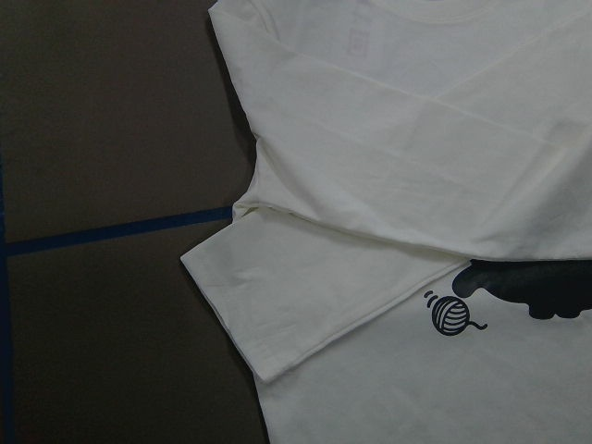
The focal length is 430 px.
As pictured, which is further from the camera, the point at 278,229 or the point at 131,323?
the point at 278,229

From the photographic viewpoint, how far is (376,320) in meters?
0.336

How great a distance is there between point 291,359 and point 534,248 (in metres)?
0.225

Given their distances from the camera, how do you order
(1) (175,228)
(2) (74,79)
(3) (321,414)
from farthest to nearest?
(2) (74,79), (1) (175,228), (3) (321,414)

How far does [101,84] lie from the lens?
363 millimetres

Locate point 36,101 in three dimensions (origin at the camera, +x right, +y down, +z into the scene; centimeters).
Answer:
(-21.4, -10.1, 35.3)

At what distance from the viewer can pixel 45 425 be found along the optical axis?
29.5cm

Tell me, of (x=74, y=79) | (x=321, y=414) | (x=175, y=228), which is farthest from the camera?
(x=74, y=79)

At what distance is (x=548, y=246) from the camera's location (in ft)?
1.203

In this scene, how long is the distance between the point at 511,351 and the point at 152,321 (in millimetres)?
279

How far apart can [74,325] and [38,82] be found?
20.4 cm

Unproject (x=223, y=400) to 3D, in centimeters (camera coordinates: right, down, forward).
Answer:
(-5.3, 12.7, 31.1)

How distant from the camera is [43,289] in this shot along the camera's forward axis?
0.316 metres

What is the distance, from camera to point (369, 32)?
406 mm

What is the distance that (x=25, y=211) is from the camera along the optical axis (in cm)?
32.9

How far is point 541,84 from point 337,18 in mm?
206

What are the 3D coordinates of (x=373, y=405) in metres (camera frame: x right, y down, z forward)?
(0.057, 0.134, 0.319)

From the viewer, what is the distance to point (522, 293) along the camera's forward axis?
1.160 feet

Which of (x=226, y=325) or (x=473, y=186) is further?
(x=473, y=186)

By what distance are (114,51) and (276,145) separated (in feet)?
0.536

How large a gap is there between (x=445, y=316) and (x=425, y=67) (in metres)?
0.229

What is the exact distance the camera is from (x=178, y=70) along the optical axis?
1.226 ft

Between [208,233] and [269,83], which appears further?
[269,83]
